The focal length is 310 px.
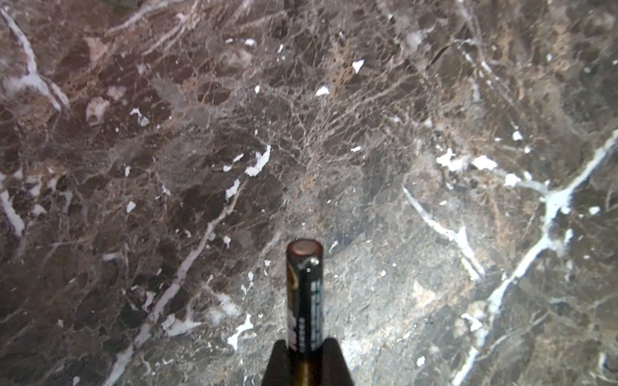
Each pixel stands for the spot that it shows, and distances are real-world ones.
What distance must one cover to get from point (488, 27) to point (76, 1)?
10.46 inches

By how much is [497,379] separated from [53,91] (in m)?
0.314

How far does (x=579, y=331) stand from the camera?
0.198 metres

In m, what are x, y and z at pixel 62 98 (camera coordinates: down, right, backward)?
(-0.054, -0.149, -0.183)

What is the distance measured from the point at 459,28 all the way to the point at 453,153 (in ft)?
0.259

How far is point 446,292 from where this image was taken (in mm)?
193

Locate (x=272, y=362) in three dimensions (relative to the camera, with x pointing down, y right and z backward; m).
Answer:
(0.042, -0.010, -0.084)

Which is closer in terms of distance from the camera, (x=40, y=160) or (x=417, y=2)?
(x=40, y=160)

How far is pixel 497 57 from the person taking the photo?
0.665 feet

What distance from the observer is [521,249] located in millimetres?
198

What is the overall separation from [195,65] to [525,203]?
22.4 centimetres

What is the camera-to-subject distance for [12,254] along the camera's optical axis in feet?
0.583

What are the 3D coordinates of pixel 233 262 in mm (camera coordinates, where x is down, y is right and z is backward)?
(38, -45, -186)

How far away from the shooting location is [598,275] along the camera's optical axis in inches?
7.88

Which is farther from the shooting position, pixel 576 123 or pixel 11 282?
pixel 576 123

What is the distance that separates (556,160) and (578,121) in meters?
0.030

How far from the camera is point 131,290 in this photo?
181mm

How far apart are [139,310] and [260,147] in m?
0.113

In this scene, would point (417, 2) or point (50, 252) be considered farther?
point (417, 2)

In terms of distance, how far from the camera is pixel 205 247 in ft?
0.607

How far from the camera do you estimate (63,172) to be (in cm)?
18.1
